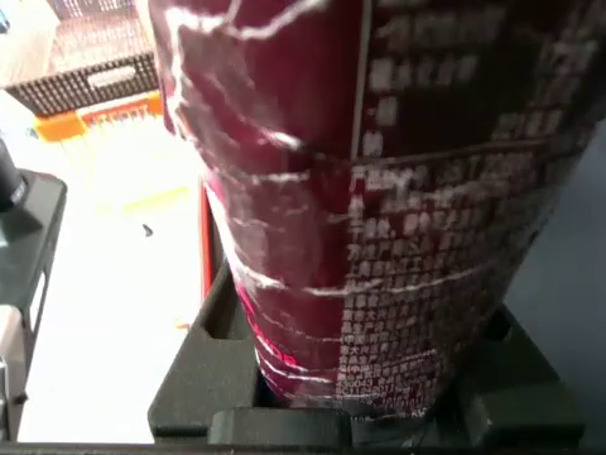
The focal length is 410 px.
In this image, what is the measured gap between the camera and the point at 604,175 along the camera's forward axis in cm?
31.3

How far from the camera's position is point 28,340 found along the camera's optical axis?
377 mm

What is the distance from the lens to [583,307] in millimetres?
241

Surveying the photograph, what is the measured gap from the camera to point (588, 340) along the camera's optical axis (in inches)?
8.91

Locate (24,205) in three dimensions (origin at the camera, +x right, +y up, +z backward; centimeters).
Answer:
(-29.4, 2.3, -44.1)

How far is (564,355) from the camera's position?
22.1cm

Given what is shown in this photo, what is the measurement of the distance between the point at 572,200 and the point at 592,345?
125 millimetres

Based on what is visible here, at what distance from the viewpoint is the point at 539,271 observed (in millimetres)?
263

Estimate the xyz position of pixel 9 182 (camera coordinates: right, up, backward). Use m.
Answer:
(-0.301, 0.046, -0.429)

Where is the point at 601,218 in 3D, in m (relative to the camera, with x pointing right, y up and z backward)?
(0.215, 0.007, -0.288)

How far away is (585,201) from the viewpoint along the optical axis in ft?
0.99

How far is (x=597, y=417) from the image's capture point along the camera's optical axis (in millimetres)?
198

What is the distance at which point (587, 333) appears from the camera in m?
0.23
